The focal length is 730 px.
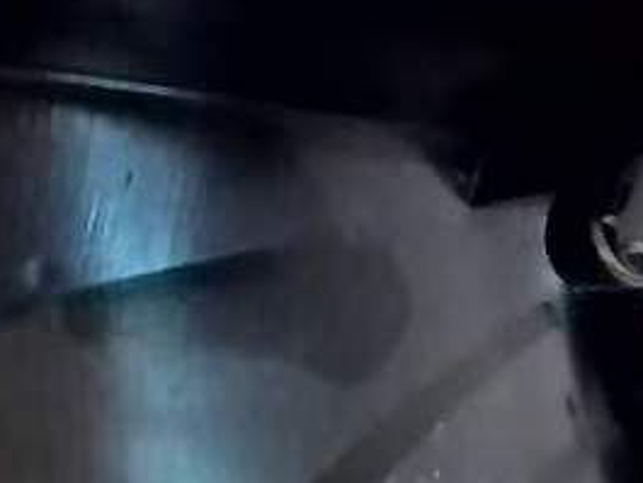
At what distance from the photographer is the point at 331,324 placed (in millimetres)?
140

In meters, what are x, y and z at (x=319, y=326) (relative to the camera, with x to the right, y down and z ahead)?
(-0.001, 0.015, 0.138)

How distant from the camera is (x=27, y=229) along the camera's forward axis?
102mm

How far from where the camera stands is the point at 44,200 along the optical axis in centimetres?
10.3

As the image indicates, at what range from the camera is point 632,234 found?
146mm

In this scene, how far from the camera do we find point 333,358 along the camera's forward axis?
5.58 inches

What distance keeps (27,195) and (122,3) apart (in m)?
0.032

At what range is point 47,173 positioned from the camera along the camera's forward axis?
0.337ft

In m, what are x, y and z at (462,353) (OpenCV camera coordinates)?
(0.030, 0.024, 0.165)

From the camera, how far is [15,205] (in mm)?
100

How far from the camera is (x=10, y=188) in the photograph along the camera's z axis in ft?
0.328

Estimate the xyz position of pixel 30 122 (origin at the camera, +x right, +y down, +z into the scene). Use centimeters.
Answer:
(-4.2, -1.7, 10.2)

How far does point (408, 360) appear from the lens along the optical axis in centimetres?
15.7
